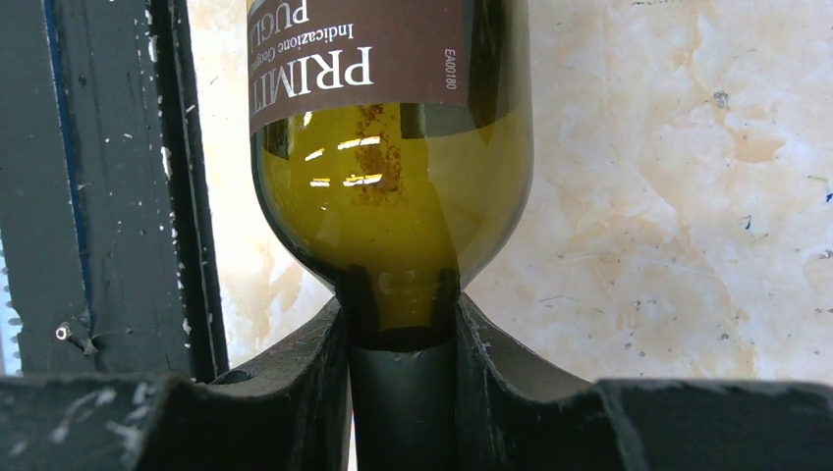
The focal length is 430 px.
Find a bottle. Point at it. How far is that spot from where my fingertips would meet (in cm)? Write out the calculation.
Where the fingertips would meet: at (405, 297), depth ~ 14.9 cm
Bottle: at (391, 110), depth ~ 8.2 cm
Ahead = object depth - fingertip depth = 8.2 - 14.9 = -6.7 cm
Right of the fingertips ~ -0.1 cm
Down from the fingertips ~ -4.5 cm
Total distance = sqrt(ahead**2 + right**2 + down**2) = sqrt((-6.7)**2 + (-0.1)**2 + (-4.5)**2) = 8.1 cm
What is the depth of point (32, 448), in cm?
3.0
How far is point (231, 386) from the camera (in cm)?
6.7
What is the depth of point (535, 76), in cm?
20.6
